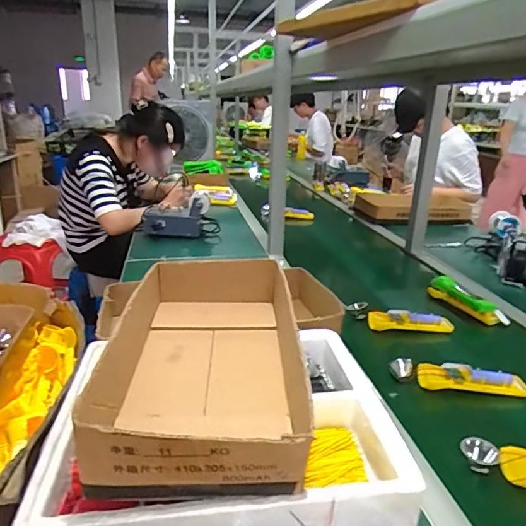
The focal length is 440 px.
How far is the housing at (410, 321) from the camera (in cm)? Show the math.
Opposite edges: (367, 322), (453, 325)
Real size ≈ 17.6 cm
Apparent size = √((453 - 367)² + (325 - 322)²) = 86 px
Depth = focal length × real size / apparent size = 440 × 17.6 / 86 = 90.0 cm
